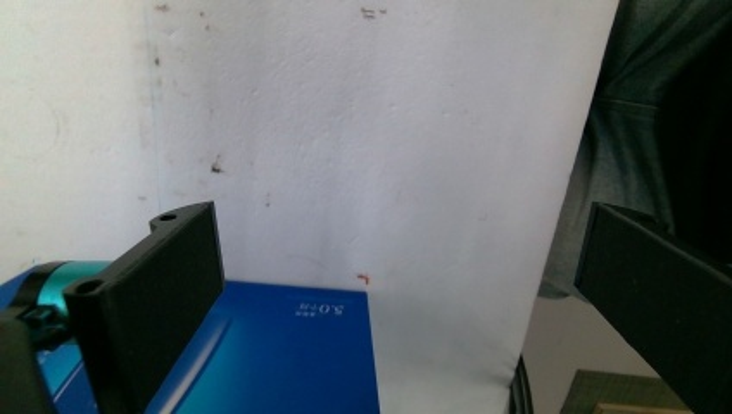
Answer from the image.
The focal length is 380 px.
Could you estimate how far point (221, 188) is from the camera? [inches] Answer: 10.3 inches
Would point (316, 340) be farther from the viewpoint than point (451, 166)? Reply YES or NO. Answer: NO
Note to self: check how much farther point (311, 259) is from the camera than point (197, 337). [inches] Answer: 2.5 inches
What is the depth value of point (37, 52)? [inches] Answer: 9.0 inches
Along the viewing direction, how far away is point (416, 245)? [inches] Answer: 11.3 inches
Q: distance between point (37, 52) and point (416, 245)? [inches] Answer: 10.9 inches
